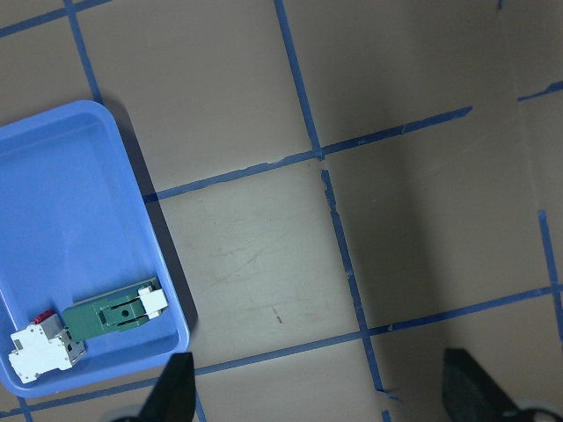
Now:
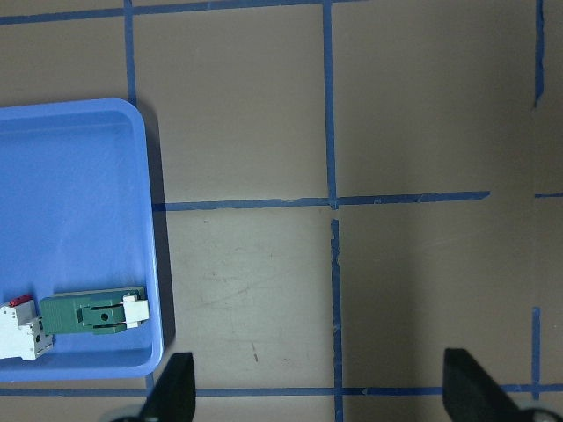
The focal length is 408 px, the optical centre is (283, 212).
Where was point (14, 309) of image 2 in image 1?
[40, 326]
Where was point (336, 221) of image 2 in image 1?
[326, 172]
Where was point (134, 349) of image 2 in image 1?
[161, 337]
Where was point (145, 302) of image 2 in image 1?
[160, 291]
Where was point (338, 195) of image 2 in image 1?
[321, 145]
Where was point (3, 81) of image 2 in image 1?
out of view
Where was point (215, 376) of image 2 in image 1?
[245, 345]
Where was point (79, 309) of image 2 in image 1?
[100, 312]
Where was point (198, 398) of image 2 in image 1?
[234, 369]
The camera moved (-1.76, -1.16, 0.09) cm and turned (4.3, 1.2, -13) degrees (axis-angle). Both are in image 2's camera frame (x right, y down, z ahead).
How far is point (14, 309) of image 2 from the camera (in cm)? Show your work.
In image 1: (40, 326)
Lens distortion: small
With the camera's turn undone = (40, 326) rotated by (-4.3, -1.2, 13) degrees = (0, 300)
Parallax in x = 0 - 14 = -14 px
Pixels from centre = 0 - 283 = -283 px
Depth = (focal length · move right - pixels from centre · move ahead) / parallax = (408 · (-1.76) - (-283) · 0.09) / (-14) = (-718.08 - (-25.47)) / (-14) = -692.61 / (-14) = 49.5 cm
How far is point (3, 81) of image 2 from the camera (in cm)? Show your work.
In image 1: out of view, so can't triangulate
Estimated depth ≈ 50.4 cm
